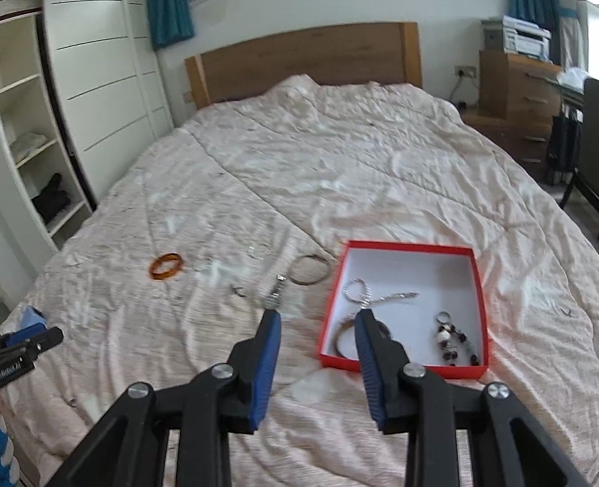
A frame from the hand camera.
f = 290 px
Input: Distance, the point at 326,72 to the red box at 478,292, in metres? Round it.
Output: Just about 1.71 metres.
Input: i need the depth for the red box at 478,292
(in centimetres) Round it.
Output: 34 centimetres.
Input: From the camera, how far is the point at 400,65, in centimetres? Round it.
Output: The depth is 148 centimetres.
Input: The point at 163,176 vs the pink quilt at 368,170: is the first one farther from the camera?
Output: yes
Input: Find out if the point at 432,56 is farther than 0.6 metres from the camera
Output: yes
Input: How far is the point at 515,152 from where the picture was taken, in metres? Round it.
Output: It's about 1.36 metres away.
